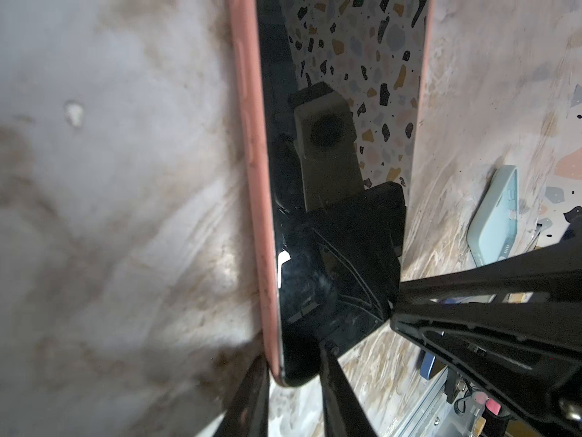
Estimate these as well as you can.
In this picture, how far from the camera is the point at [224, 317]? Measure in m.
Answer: 0.079
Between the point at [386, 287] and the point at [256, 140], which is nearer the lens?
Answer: point at [256, 140]
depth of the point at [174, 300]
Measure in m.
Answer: 0.068
